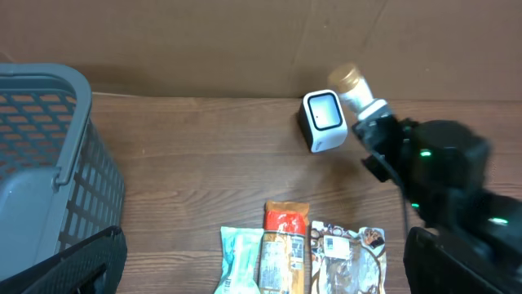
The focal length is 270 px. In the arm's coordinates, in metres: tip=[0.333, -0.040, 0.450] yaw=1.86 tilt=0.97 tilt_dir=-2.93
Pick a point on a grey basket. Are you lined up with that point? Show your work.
Grey basket: pixel (62, 190)
Where the gripper would land if lowered vertically: (232, 285)
Error right in the image ≈ -0.204 m
Error up in the image ≈ 0.084 m
Image right, in the arm's axes = (cos(yaw), sin(yaw)) = (cos(1.86), sin(1.86)) = (-0.285, 0.958)
Image up, in the arm's axes = (-sin(yaw), cos(yaw)) = (-0.958, -0.285)
Move = error right × image right + error up × image up = -0.204 × (-0.285, 0.958) + 0.084 × (-0.958, -0.285) = (-0.022, -0.219) m
Target = tip + move = (0.333, -0.040) + (-0.022, -0.219) = (0.311, -0.259) m
Length of the move = √((-0.022)² + (-0.219)²) = 0.220 m
Lined up (within 0.02 m)? 0.220 ≥ 0.02, so no
